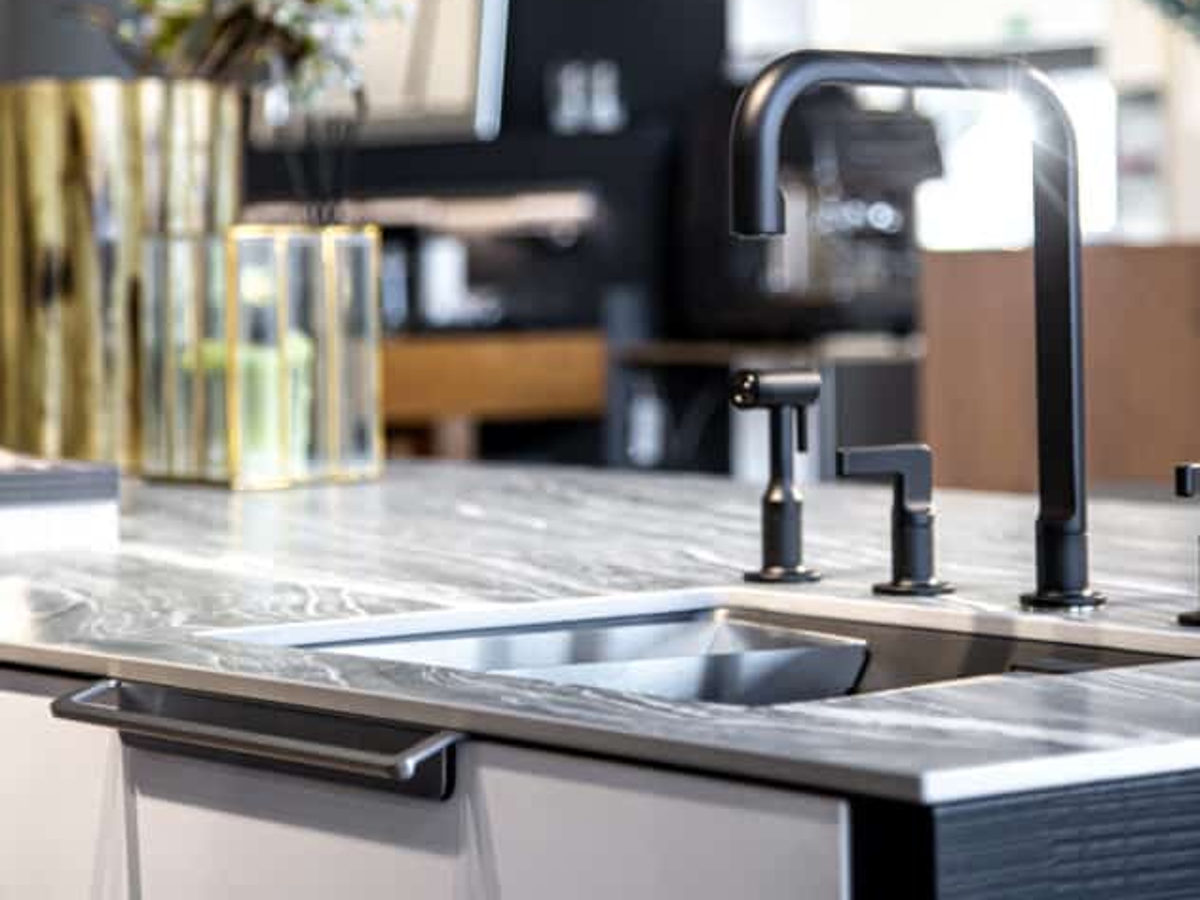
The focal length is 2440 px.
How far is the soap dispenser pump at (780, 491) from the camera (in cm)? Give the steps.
Opposite edges: (776, 371), (776, 584)
Actual span ≈ 13.2 cm
Apparent span = 584 − 371 = 213 px
Depth = focal length × actual span / apparent span = 2440 × 13.2 / 213 = 151.2 cm
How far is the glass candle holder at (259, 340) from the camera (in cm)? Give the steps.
Opposite edges: (259, 223), (259, 489)
Actual span ≈ 25.9 cm
Apparent span = 489 − 223 = 266 px
Depth = focal length × actual span / apparent span = 2440 × 25.9 / 266 = 237.6 cm
